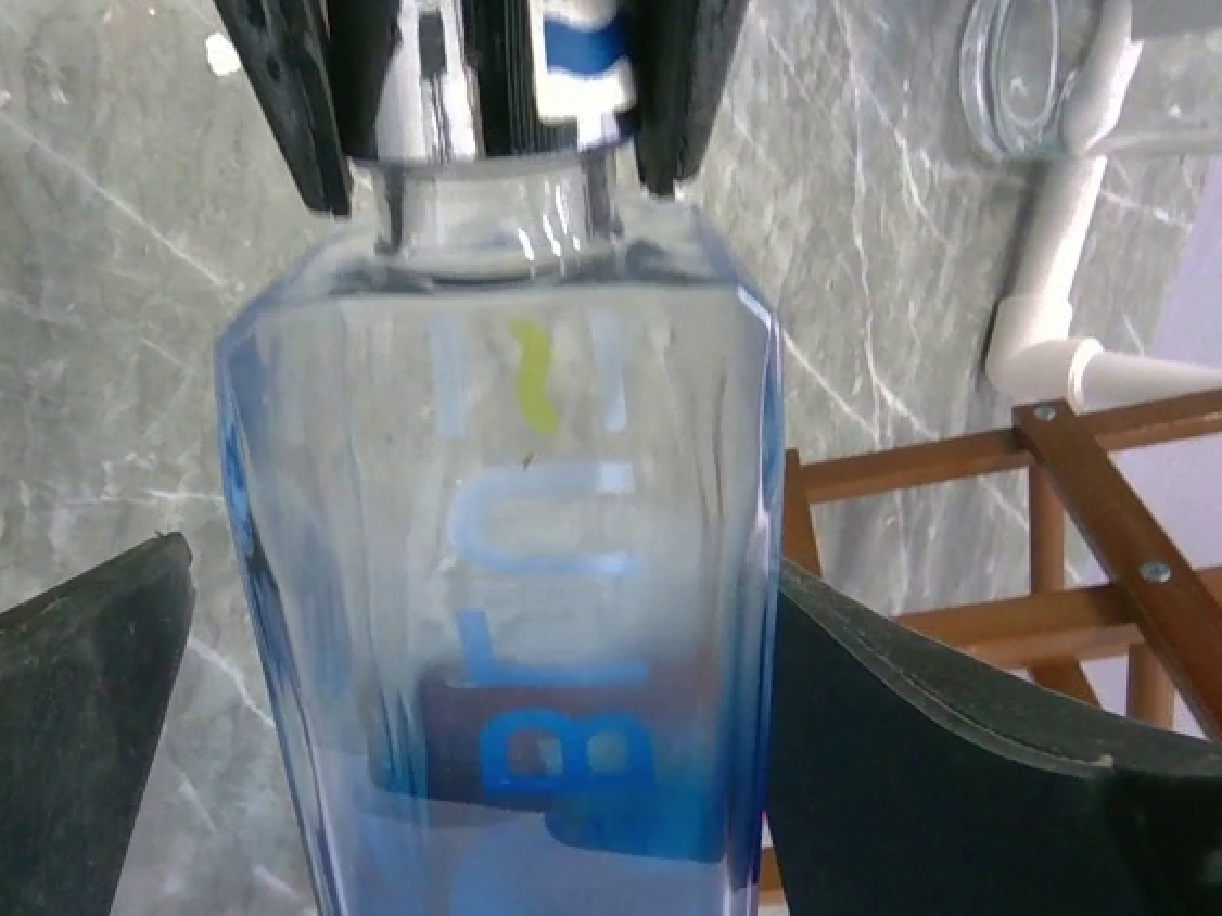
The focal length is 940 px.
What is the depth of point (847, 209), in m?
0.402
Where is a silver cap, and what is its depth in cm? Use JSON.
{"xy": [480, 20], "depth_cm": 8.9}
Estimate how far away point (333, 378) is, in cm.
9.8
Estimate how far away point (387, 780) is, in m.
0.106
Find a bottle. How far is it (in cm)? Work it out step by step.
Position in the image: (500, 367)
Edges: (224, 453), (780, 453)
Size in pixels = 780 - 224 = 556 px
Actual size ~ 6.1 cm
Distance from the camera = focal length * actual size / size in pixels = 940 * 6.1 / 556 = 10.3 cm
